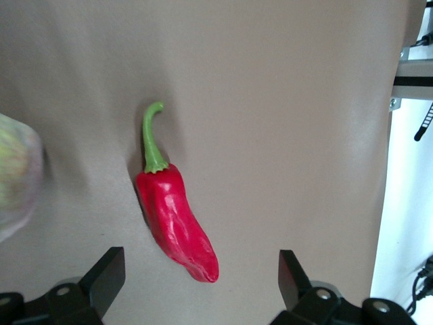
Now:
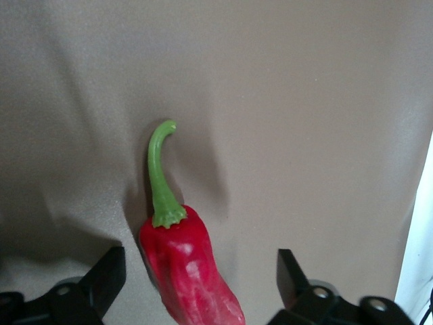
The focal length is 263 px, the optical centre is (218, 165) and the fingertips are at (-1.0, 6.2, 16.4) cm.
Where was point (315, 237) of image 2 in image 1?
[284, 207]
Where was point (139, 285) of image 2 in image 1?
[136, 223]
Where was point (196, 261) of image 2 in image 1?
[172, 195]
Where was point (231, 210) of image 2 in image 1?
[207, 174]
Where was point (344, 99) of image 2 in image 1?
[303, 94]
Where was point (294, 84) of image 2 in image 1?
[257, 81]
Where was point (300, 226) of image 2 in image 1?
[269, 195]
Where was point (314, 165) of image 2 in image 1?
[279, 146]
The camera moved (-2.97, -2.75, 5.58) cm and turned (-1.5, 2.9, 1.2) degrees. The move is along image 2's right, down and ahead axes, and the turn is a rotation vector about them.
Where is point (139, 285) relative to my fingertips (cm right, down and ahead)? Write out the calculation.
In image 1: (136, 223)
Lens distortion: small
Corrected for the turn = (136, 223) rotated by (1.5, -2.9, -1.2) degrees = (123, 219)
Shift in y = 219 - 285 = -66 px
Pixels from centre = 219 - 165 = 54 px
Depth = (focal length × move down - pixels from centre × move ahead) / shift = (263 × (-2.75) - 54 × 5.58) / (-66) = (-723.25 - 301.32) / (-66) = -1024.57 / (-66) = 15.5 cm
Right of the camera = (x - centre x) × depth / focal length = (139 - 218) × 15.5 / 263 = -4.7 cm
Down from the camera = (y - centre y) × depth / focal length = (285 - 165) × 15.5 / 263 = 7.1 cm
Offset = (right, down, depth) - fingertips = (-4.7, 7.1, 15.5) - (-1.0, 6.2, 16.4) = (-3.7, 0.9, -0.9) cm
Is that point where the fingertips would close? maybe
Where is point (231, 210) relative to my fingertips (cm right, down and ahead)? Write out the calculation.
In image 1: (207, 174)
Lens distortion: small
Corrected for the turn = (207, 174) rotated by (1.5, -2.9, -1.2) degrees = (194, 167)
Shift in y = 167 - 210 = -43 px
Pixels from centre = 167 - 165 = 2 px
Depth = (focal length × move down - pixels from centre × move ahead) / shift = (263 × (-2.75) - 2 × 5.58) / (-43) = (-723.25 - 11.16) / (-43) = -734.41 / (-43) = 17.1 cm
Right of the camera = (x - centre x) × depth / focal length = (231 - 218) × 17.1 / 263 = 0.8 cm
Down from the camera = (y - centre y) × depth / focal length = (210 - 165) × 17.1 / 263 = 2.9 cm
Offset = (right, down, depth) - fingertips = (0.8, 2.9, 17.1) - (-1.0, 6.2, 16.4) = (1.8, -3.3, 0.7) cm
Is that point where the fingertips would close? no
